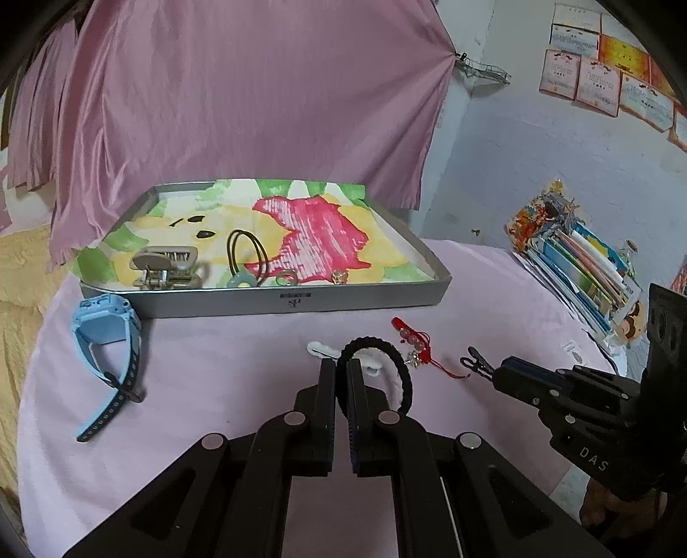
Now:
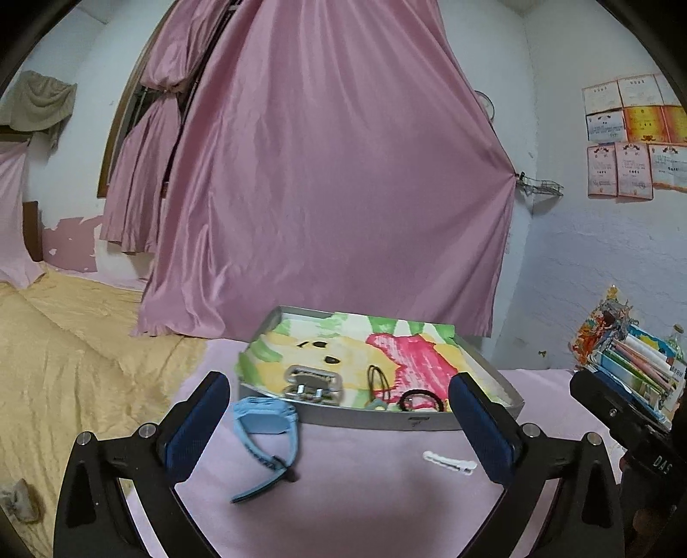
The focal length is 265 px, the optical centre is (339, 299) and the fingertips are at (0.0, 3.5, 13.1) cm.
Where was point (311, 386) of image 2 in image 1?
[153, 268]
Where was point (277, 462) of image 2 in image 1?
[112, 379]
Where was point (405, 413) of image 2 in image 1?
[279, 288]
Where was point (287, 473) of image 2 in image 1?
[125, 392]
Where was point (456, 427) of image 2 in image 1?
[356, 305]
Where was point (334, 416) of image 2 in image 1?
[184, 304]
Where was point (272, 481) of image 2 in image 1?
[108, 406]
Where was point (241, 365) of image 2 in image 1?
[79, 264]
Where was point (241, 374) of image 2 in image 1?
[80, 274]
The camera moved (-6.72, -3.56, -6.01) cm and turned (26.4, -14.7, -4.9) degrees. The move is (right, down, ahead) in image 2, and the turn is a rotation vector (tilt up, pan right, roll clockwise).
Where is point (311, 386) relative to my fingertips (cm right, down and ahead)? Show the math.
Same point in image 1: (153, 268)
Lens distortion: too large to triangulate
Depth ~ 24.9 cm
Right of the camera ~ -2.7 cm
Down from the camera ~ 8.5 cm
Offset = (right, down, depth) - fingertips = (-2.7, 8.5, 24.9) - (0.0, 3.5, 13.1) = (-2.7, 5.0, 11.8) cm
Would closing now pinch that exact spot? no
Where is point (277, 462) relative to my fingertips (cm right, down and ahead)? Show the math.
Same point in image 1: (112, 379)
Lens distortion: too large to triangulate
Depth ~ 16.8 cm
Right of the camera ~ -4.6 cm
Down from the camera ~ 12.3 cm
Offset = (right, down, depth) - fingertips = (-4.6, 12.3, 16.8) - (0.0, 3.5, 13.1) = (-4.6, 8.8, 3.7) cm
Would closing now pinch that exact spot? no
